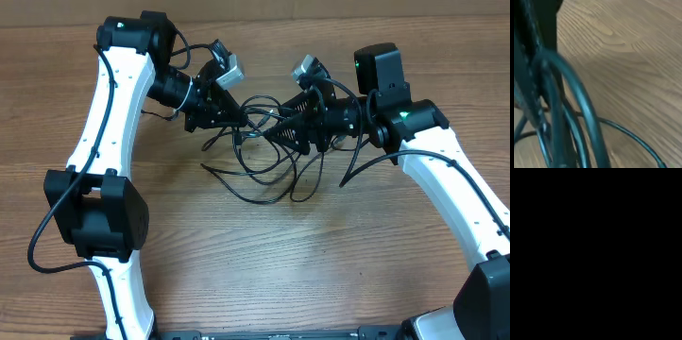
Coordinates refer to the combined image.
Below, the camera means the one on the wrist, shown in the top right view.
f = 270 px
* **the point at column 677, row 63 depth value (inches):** 16.6
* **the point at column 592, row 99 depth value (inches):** 16.8
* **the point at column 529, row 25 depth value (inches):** 5.1
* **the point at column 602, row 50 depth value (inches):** 19.3
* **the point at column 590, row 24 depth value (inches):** 21.4
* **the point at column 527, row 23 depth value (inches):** 5.2
